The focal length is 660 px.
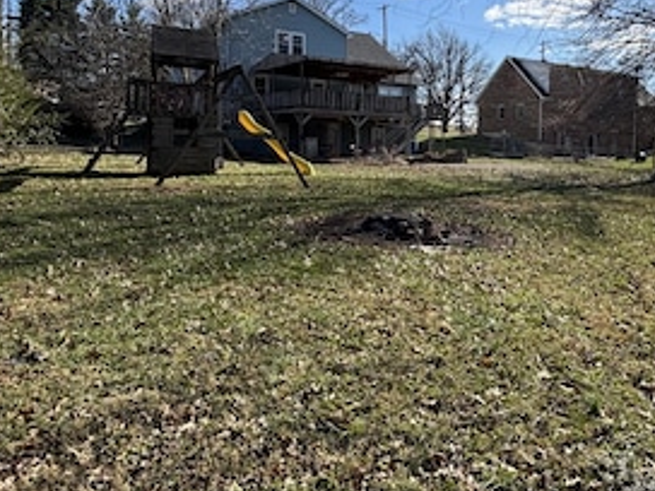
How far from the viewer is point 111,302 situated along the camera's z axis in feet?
19.7

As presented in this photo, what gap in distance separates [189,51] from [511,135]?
34.8 m

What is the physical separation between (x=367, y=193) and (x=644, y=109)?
30.5m

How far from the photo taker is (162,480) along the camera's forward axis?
3283 mm

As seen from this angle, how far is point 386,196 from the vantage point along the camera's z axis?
13.3 meters

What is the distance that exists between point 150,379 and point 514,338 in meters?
2.54

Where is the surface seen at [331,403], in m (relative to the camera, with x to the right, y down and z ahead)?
(0.07, 0.88, 3.96)

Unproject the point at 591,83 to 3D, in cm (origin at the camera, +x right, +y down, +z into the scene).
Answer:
(1423, -876, 3250)

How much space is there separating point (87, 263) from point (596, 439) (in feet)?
18.1

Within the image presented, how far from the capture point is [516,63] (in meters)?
47.3

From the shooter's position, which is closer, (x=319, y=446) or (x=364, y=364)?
(x=319, y=446)

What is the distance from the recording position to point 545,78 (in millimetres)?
46896

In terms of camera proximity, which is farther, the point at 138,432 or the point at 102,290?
the point at 102,290

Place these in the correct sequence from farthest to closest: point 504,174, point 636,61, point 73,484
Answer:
point 504,174 > point 636,61 > point 73,484

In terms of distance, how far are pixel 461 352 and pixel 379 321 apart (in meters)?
0.87

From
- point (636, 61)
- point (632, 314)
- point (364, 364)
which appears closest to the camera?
point (364, 364)

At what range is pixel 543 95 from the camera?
45.5 m

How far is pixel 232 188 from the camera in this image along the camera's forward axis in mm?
14119

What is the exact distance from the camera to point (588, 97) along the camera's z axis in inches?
1266

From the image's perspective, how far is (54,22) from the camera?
120 ft

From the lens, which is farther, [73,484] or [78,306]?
[78,306]

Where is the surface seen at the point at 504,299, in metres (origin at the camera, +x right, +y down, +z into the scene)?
(1.70, 0.50, 6.04)

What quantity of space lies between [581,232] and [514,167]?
19424mm
